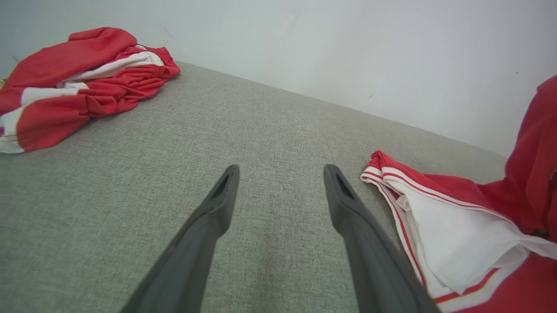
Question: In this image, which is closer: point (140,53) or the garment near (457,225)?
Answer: the garment near (457,225)

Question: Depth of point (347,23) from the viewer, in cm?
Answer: approximately 49.9 centimeters

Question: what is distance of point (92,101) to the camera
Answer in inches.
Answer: approximately 7.3 inches

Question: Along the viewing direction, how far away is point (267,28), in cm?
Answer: approximately 50.7 centimeters

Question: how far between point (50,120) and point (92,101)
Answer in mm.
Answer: approximately 34 millimeters

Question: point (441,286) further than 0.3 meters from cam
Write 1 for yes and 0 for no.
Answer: 0

